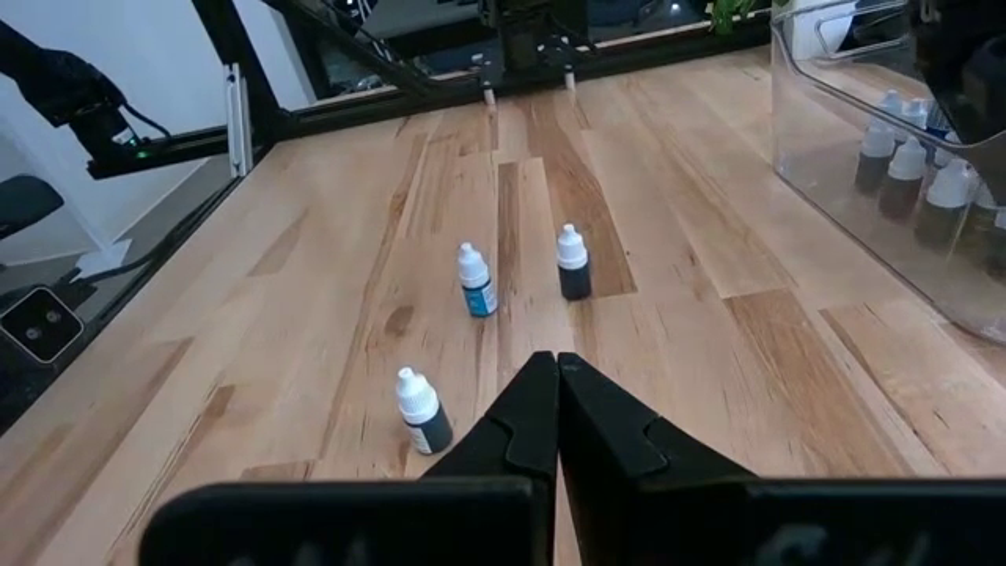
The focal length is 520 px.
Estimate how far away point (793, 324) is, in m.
0.271
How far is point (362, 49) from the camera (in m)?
0.702
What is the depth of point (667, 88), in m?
0.594
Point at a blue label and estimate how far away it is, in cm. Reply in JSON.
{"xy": [480, 297], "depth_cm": 31.8}
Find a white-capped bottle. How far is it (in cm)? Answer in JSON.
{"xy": [571, 250], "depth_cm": 30.3}
